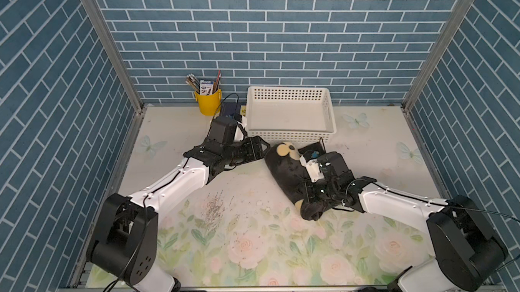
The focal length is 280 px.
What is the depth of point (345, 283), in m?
0.79
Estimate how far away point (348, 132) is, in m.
1.15
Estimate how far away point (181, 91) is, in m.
1.22
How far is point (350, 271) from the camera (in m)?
0.81
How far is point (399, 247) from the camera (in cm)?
85.9
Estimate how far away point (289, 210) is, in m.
0.92
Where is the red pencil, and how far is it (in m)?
(219, 75), 1.129 m
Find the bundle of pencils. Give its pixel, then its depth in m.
(190, 79), 1.074 m
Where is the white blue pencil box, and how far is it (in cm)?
(206, 87), 107.1 cm
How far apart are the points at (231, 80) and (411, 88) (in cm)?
76.7
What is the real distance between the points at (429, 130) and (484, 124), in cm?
27.7
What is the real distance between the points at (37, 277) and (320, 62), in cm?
108.3
